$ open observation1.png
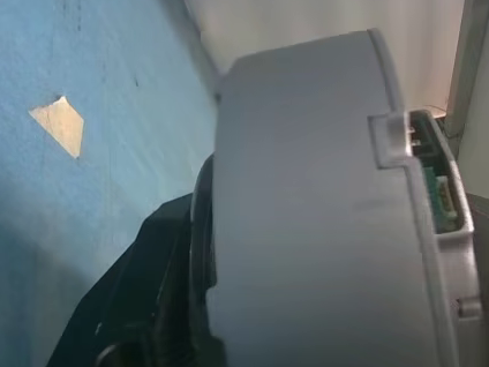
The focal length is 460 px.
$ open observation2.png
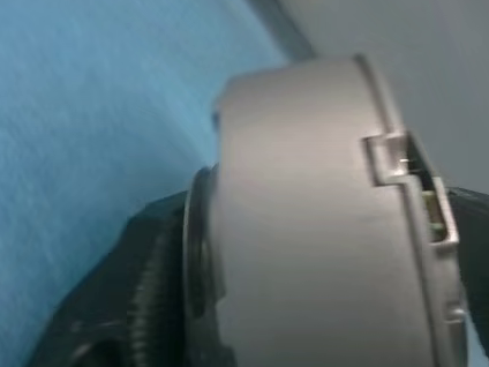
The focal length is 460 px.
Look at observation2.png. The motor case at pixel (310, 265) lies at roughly 0.07 meters from the camera.
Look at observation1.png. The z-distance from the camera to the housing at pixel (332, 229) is 0.06 meters.
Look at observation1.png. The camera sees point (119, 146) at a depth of 0.24 meters.
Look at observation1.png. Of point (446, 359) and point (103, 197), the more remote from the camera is point (103, 197).
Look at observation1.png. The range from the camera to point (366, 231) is 0.06 meters.
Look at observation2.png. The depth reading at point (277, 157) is 0.07 meters.
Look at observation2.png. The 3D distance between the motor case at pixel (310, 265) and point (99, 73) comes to 0.12 meters.
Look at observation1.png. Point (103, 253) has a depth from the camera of 0.18 meters.
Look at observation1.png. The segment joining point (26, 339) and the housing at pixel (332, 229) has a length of 0.10 meters.
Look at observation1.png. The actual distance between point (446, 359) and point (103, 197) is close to 0.17 meters.
